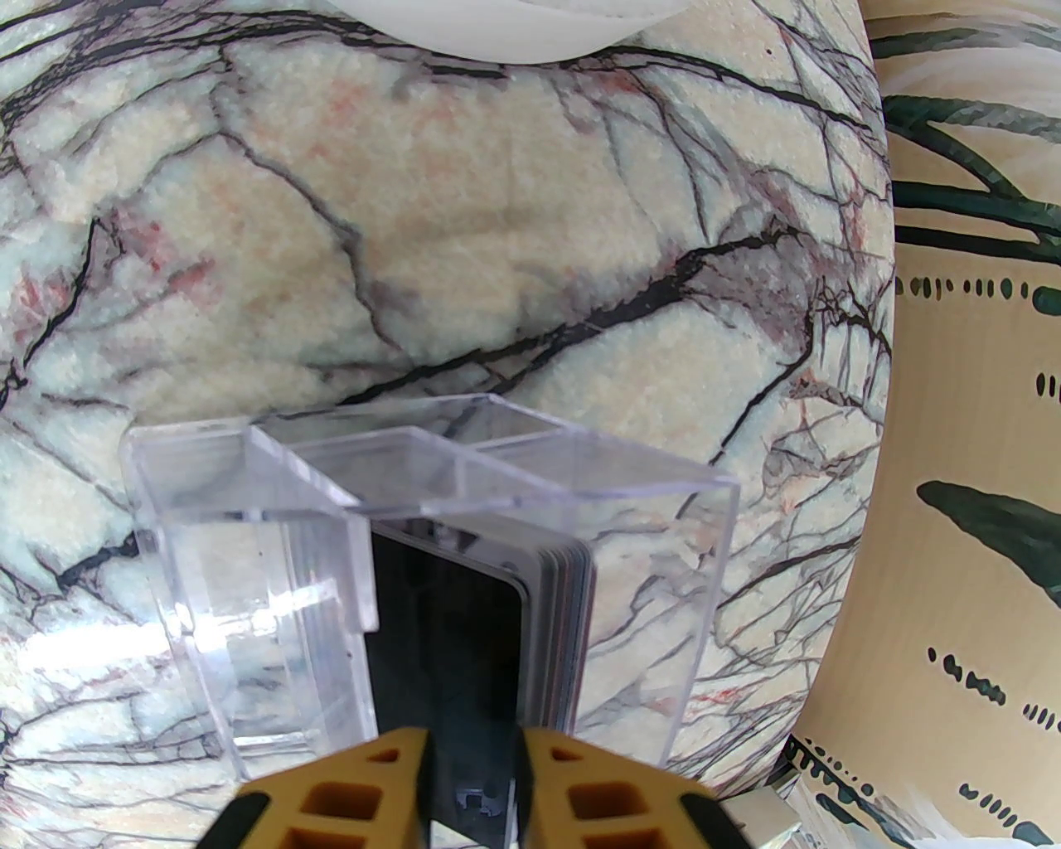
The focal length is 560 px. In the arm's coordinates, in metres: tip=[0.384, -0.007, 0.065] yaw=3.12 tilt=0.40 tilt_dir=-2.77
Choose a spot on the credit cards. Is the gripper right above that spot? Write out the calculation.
Credit cards: at (564, 630)
Going straight down, the gripper lands at: (491, 704)
Offset right in the picture ≈ 0.011 m
Offset up in the picture ≈ 0.017 m
Picture right, in the arm's axes = (cos(yaw), sin(yaw)) = (cos(3.12), sin(3.12)) = (-1.000, 0.022)
Picture up, in the arm's axes = (-sin(yaw), cos(yaw)) = (-0.022, -1.000)
Move = offset right × picture right + offset up × picture up = 0.011 × (-1.000, 0.022) + 0.017 × (-0.022, -1.000) = (-0.011, -0.017) m
New position = tip + move = (0.384, -0.007) + (-0.011, -0.017) = (0.373, -0.024) m
Distance to move = √((-0.011)² + (-0.017)²) = 0.02025 m
Lined up (within 0.02 m)? 0.02025 ≥ 0.02, so no
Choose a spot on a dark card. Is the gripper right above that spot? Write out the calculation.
Dark card: at (448, 646)
Going straight down, the gripper lands at: (491, 704)
Offset right in the picture ≈ -0.005 m
Offset up in the picture ≈ 0.010 m
Picture right, in the arm's axes = (cos(yaw), sin(yaw)) = (cos(3.12), sin(3.12)) = (-1.000, 0.022)
Picture up, in the arm's axes = (-sin(yaw), cos(yaw)) = (-0.022, -1.000)
Move = offset right × picture right + offset up × picture up = -0.005 × (-1.000, 0.022) + 0.010 × (-0.022, -1.000) = (0.005, -0.010) m
New position = tip + move = (0.384, -0.007) + (0.005, -0.010) = (0.389, -0.017) m
Distance to move = √(0.005² + (-0.010)²) = 0.011 m
Lined up (within 0.02 m)? 0.011 < 0.02, so yes
